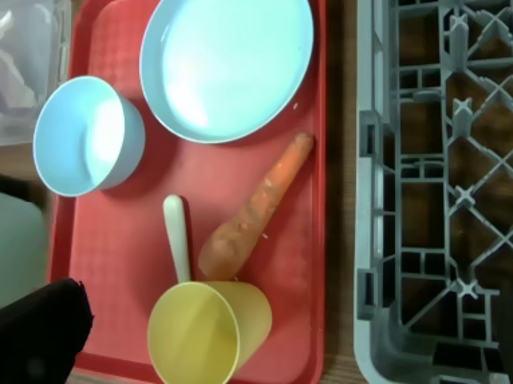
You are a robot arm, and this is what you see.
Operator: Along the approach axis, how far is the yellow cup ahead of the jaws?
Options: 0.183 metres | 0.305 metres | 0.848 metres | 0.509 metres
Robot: 0.183 metres
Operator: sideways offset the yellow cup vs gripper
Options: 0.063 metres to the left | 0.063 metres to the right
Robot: 0.063 metres to the left
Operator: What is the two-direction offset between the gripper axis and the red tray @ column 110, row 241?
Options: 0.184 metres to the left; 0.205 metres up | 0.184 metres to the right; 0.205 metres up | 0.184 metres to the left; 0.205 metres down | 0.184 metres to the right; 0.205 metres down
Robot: 0.184 metres to the left; 0.205 metres down
